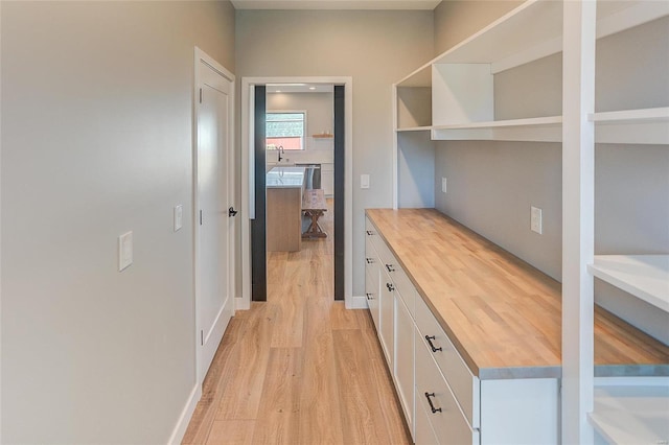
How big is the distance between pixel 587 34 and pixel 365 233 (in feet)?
10.1

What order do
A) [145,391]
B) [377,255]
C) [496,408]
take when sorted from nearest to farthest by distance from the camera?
[496,408]
[145,391]
[377,255]

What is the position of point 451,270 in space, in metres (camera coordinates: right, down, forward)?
(0.52, 0.21, 2.05)

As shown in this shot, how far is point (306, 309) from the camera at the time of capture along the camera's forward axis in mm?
4098

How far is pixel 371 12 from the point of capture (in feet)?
12.7

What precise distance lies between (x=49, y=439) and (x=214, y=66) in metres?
2.46

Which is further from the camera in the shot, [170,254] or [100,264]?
[170,254]

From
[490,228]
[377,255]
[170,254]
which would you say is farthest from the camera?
[377,255]

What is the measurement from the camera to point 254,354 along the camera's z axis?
10.5 ft

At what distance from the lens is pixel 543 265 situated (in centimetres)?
203

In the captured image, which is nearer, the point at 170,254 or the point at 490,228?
the point at 170,254

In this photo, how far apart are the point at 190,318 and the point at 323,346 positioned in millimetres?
1159

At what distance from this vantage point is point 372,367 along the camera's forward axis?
2.98 metres

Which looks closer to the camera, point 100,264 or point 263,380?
point 100,264

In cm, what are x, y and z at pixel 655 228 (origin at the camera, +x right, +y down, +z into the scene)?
(93, 2, 133)

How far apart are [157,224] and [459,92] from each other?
179 cm

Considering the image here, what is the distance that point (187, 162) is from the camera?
239cm

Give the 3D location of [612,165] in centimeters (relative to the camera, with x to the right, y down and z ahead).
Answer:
(91, -19, 152)

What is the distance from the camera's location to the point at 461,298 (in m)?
1.68

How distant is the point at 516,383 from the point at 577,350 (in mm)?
193

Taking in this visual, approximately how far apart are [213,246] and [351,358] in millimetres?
1226

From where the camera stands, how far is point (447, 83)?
2650 mm

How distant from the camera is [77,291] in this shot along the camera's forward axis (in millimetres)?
1234
